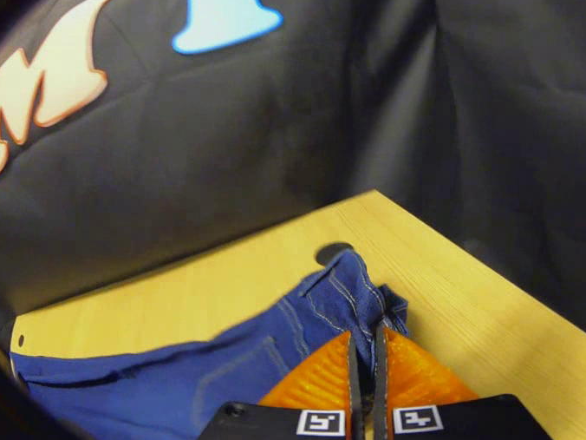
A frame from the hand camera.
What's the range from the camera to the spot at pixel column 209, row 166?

roughly 42.6 centimeters

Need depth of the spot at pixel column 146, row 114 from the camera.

roughly 35.2 centimeters

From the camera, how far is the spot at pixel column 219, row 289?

roughly 38.0 centimeters

